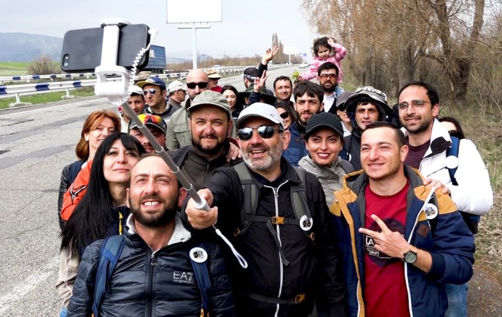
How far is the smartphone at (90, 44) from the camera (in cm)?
133.8
